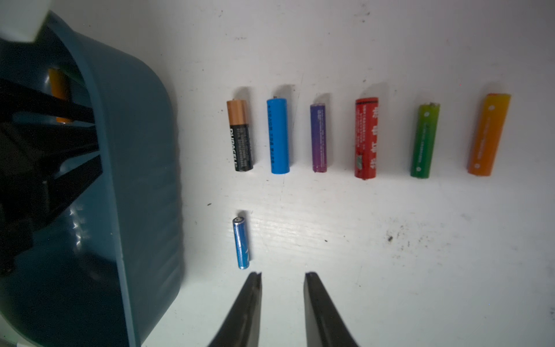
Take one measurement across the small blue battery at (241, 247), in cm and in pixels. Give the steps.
True span ≈ 4.5 cm
Endpoints: (238, 216), (244, 269)
Apparent span = √((244 - 238)² + (269 - 216)²) = 53 px
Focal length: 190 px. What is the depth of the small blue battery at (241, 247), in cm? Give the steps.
Depth = focal length · true span / apparent span = 190 · 4.5 / 53 = 16.1 cm
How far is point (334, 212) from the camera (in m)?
0.149
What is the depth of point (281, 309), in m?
0.183
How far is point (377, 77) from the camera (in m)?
0.122
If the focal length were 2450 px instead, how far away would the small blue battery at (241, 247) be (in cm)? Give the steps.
Depth = focal length · true span / apparent span = 2450 · 4.5 / 53 = 208.0 cm
